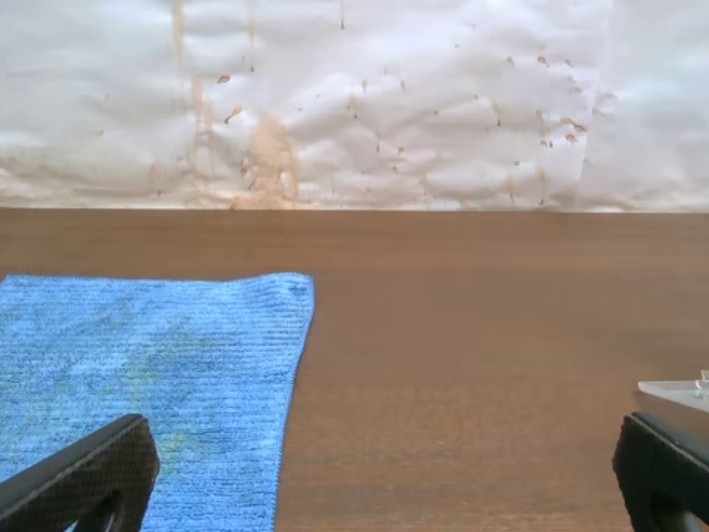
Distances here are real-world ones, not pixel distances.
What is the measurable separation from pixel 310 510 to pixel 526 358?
0.200 metres

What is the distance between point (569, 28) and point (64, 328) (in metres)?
0.582

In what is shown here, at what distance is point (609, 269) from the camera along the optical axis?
0.483 m

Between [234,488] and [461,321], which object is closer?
[234,488]

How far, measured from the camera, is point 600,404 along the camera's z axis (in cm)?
32.7

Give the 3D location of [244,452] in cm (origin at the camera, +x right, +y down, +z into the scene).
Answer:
(-6.7, 11.5, 29.6)

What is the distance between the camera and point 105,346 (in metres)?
0.384

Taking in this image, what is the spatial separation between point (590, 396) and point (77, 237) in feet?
1.784

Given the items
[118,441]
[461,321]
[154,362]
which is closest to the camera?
[118,441]

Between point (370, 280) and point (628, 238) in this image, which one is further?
point (628, 238)

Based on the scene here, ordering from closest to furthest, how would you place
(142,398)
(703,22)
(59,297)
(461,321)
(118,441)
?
(118,441)
(142,398)
(461,321)
(59,297)
(703,22)

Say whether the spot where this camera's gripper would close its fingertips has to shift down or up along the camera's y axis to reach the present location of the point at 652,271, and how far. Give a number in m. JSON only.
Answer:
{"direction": "up", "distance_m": 0.031}

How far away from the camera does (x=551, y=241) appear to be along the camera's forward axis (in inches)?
21.13

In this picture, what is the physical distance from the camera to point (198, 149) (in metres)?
0.588

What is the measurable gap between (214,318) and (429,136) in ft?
1.084

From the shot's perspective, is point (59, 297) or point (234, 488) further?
point (59, 297)

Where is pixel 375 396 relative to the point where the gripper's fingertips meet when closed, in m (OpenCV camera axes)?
(0.011, 0.056, 0.240)

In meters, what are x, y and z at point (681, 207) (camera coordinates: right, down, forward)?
(0.427, -0.076, 0.605)

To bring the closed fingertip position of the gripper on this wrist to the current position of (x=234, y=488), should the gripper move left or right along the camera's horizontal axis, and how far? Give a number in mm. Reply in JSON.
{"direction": "left", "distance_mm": 73}

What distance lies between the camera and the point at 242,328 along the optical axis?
40.3cm

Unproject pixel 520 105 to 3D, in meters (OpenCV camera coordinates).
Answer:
(0.195, -0.188, 0.554)

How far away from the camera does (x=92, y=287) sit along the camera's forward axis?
458 millimetres

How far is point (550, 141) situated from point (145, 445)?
1.903 feet

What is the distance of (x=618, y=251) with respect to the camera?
514 mm

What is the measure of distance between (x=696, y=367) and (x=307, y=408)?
29.8cm

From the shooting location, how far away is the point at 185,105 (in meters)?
0.566

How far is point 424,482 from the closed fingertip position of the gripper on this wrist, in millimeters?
207
